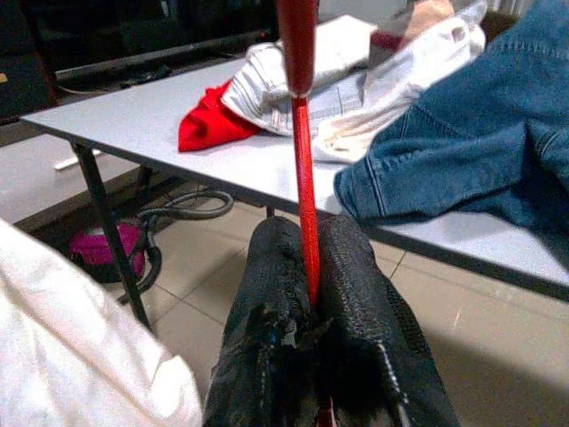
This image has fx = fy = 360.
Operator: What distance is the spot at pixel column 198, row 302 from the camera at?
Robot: 111.9 centimetres
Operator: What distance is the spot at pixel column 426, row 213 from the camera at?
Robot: 29.5 centimetres
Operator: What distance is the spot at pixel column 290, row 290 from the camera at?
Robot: 6.3 centimetres
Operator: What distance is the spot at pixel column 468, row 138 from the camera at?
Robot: 36.6 centimetres
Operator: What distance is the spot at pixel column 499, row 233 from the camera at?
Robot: 29.0 centimetres
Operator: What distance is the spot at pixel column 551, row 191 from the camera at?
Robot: 27.8 centimetres
